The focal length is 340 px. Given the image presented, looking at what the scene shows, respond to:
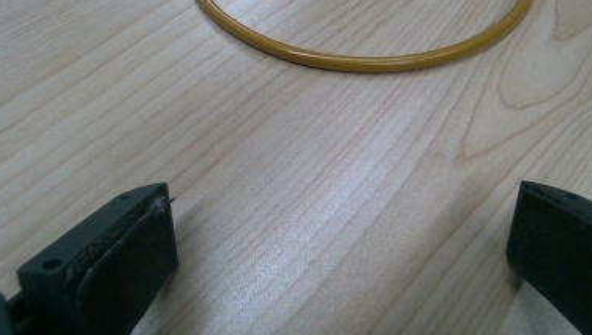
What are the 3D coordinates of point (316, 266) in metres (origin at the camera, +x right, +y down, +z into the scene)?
(0.006, 0.027, 0.093)

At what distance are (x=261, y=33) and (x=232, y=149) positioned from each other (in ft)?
0.17

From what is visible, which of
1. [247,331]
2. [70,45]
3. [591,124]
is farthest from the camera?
[70,45]

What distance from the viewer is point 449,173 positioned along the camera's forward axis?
0.10m

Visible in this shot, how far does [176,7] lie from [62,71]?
5.1cm

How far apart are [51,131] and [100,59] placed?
0.03 m

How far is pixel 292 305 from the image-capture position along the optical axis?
0.09 metres

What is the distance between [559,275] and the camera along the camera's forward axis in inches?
2.59

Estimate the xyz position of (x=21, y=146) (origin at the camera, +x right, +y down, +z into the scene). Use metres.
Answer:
(-0.091, -0.007, 0.116)

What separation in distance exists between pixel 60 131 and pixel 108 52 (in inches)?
1.44

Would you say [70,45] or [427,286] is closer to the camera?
[427,286]

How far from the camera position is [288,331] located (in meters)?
0.09

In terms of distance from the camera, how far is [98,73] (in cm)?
12.9

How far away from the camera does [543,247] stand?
69 mm

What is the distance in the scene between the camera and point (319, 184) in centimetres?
10.5

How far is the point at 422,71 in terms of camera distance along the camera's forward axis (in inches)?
4.87

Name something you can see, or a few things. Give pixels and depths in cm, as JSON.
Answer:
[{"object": "table", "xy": [300, 182], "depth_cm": 10.5}]

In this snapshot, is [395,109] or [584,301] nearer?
[584,301]
